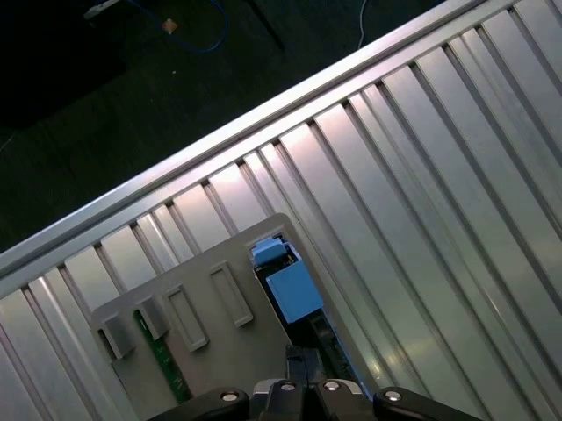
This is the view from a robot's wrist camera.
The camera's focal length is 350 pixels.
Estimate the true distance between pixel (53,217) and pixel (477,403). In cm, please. About 124.9 cm.
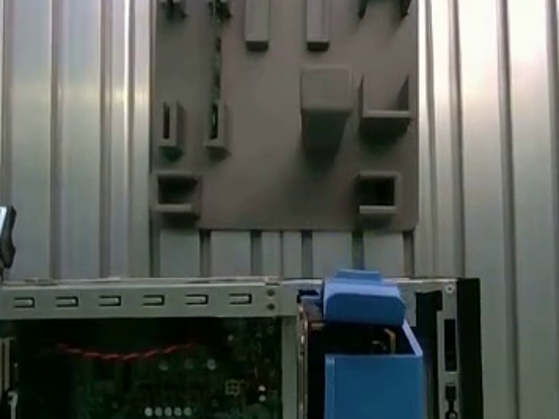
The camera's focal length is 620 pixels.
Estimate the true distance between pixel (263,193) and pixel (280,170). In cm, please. About 2.3 cm.
